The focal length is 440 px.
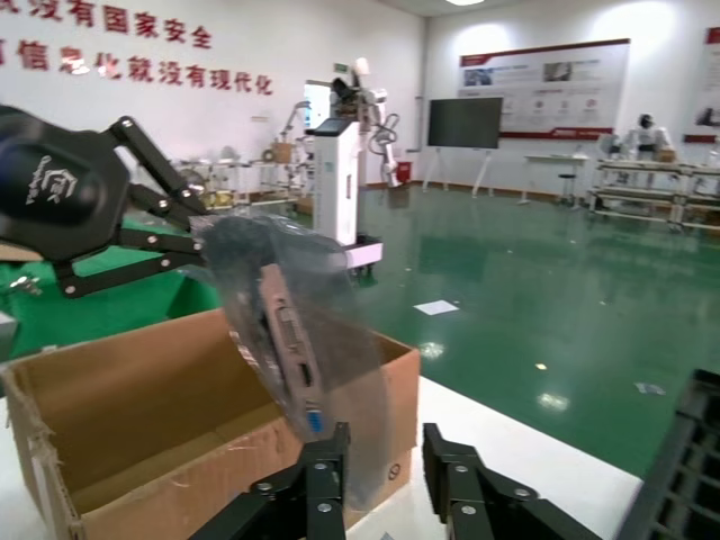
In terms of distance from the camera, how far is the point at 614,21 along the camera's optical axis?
5.30 meters

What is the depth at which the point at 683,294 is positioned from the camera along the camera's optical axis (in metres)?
3.11

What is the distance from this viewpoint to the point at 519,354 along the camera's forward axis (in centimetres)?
225.8

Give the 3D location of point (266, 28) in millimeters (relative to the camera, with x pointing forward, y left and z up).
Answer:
(5892, 1298, 3291)

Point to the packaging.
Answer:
(339,350)

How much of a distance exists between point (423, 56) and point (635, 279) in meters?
5.19

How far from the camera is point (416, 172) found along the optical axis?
725.7 cm

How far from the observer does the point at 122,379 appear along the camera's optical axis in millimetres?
478

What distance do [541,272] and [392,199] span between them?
130.39 inches

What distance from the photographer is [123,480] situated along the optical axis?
49.1cm

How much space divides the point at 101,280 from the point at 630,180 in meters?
6.11

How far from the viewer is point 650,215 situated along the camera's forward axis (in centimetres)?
522.0

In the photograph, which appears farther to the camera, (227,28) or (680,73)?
(227,28)

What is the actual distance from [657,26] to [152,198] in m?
6.56

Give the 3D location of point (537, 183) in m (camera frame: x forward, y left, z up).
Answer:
(6.202, -2.467, 1.256)

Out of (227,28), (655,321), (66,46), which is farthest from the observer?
(227,28)

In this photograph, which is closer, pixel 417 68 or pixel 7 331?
pixel 7 331

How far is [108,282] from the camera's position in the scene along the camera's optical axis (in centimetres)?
25.9
